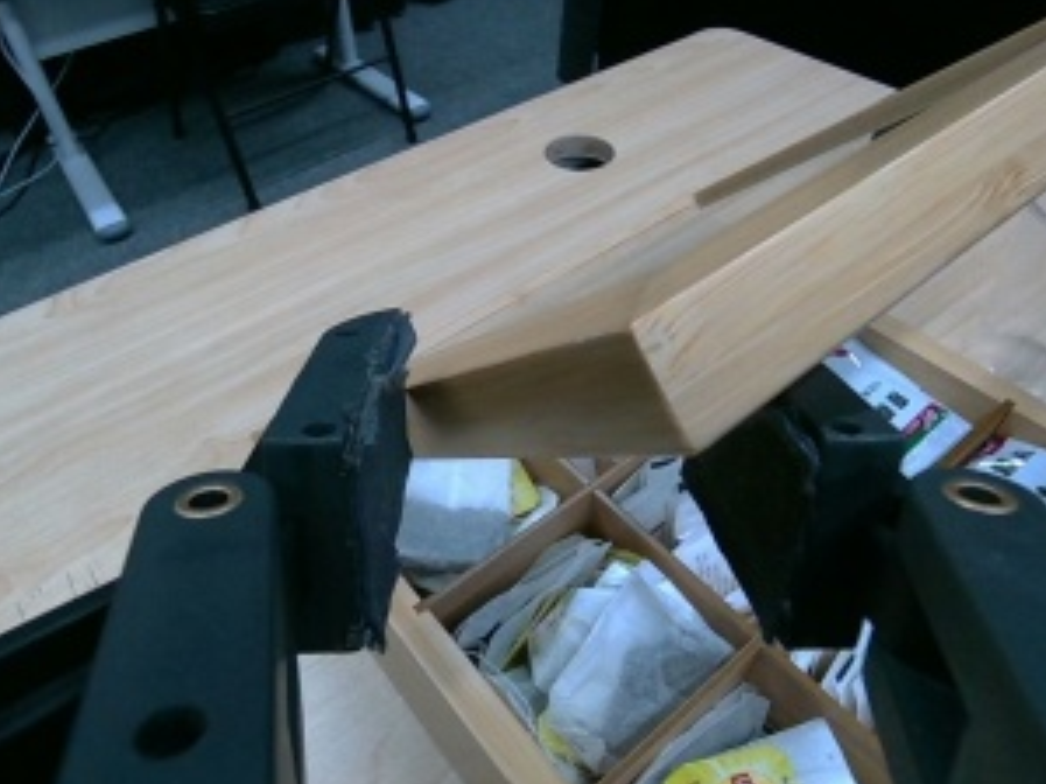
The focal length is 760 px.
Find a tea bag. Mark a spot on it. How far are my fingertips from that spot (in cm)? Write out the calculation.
Where the fingertips would meet: pixel (568, 406), depth ≈ 11.2 cm
Tea bag: pixel (645, 656), depth ≈ 22.3 cm
Forward = object depth - fingertip depth = 22.3 - 11.2 = 11.1 cm
Right of the fingertips ≈ 3.3 cm
Down from the fingertips ≈ 7.6 cm
Straight-line distance = √(forward² + right² + down²) = √(11.1² + 3.3² + 7.6²) = 13.9 cm
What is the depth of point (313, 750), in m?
0.267
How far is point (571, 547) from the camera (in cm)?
24.4
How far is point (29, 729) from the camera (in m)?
0.062
